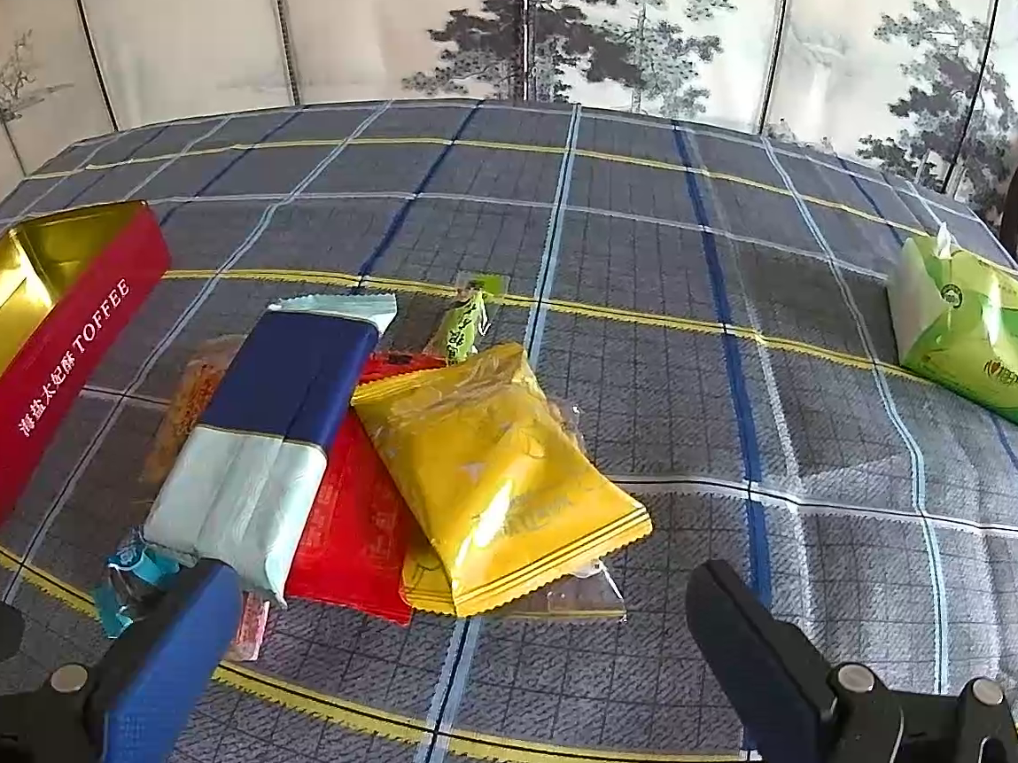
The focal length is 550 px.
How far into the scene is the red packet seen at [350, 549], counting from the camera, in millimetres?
166 millimetres
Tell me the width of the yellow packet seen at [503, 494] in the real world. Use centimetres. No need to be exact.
6 centimetres
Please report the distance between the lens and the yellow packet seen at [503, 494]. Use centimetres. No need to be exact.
17 centimetres
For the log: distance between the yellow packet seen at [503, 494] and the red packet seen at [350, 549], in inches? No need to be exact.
2 inches
